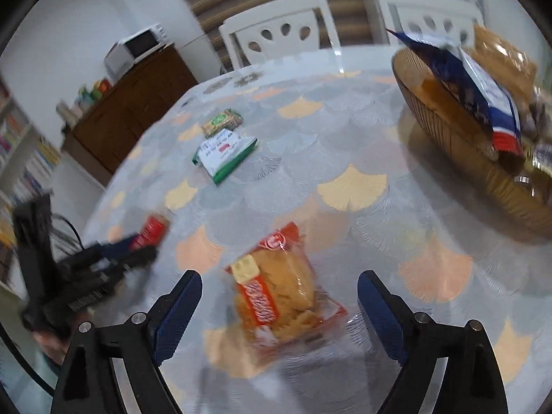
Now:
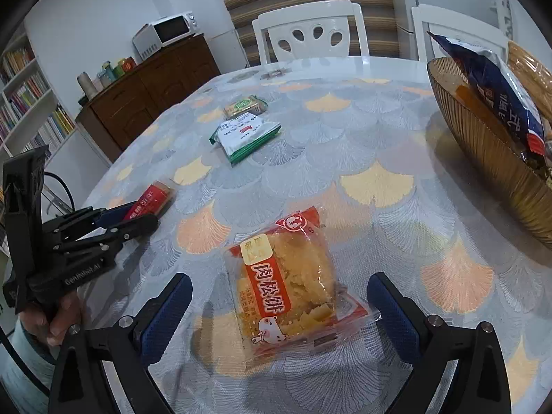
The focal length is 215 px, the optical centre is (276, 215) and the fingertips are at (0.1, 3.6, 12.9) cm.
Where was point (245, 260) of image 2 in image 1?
[237, 279]
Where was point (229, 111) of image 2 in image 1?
[207, 129]
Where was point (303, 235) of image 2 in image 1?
[283, 252]
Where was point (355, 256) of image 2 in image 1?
[336, 261]
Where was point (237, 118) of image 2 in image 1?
[215, 136]
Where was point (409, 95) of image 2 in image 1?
[380, 87]
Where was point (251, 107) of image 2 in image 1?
[227, 122]
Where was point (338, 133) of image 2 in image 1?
[313, 139]
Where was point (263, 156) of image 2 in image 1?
[244, 172]
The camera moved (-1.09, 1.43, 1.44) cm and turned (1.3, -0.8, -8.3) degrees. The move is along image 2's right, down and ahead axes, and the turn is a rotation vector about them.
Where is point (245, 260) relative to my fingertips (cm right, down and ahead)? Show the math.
In image 1: (237, 279)
Lens distortion: too large to triangulate
Depth by eye ≈ 10.9 cm
Right of the camera = (x − centre x) × depth ÷ focal length = (245 − 276) × 10.9 ÷ 215 = -1.6 cm
Down from the camera = (y − centre y) × depth ÷ focal length = (260 − 215) × 10.9 ÷ 215 = 2.3 cm
From the fingertips = (right, down, depth) − fingertips = (-1.6, 2.3, 10.9) − (0.1, 3.6, 12.9) = (-1.7, -1.3, -2.0) cm
Between the fingers? maybe
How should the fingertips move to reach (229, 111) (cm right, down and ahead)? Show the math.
In image 1: (207, 129)
Lens distortion: too large to triangulate
Depth by eye ≈ 26.3 cm
Right of the camera ≈ -6.4 cm
Down from the camera ≈ -14.1 cm
From the fingertips = (right, down, depth) − fingertips = (-6.4, -14.1, 26.3) − (0.1, 3.6, 12.9) = (-6.5, -17.7, 13.4) cm
Between the fingers? no
